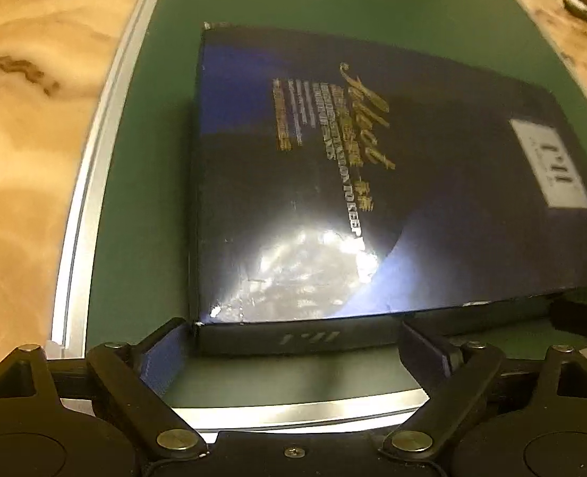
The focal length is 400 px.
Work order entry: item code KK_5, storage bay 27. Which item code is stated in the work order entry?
The item code stated is KK_5.

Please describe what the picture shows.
The picture shows a dark, glossy box with gold and white printing lying in front of a black two-fingered gripper.

Tell me the distance between the dark blue box at <369, 183> and the spot at <230, 295>. Reply in plain English.
I'd say 7.3 centimetres.

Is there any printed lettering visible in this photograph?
Yes, there is.

I need to know if the dark blue box at <369, 183> is closer than 8 centimetres to the camera. True or false?
False

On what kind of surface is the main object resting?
It is resting on a flat green surface with a pale, metallic-looking border.

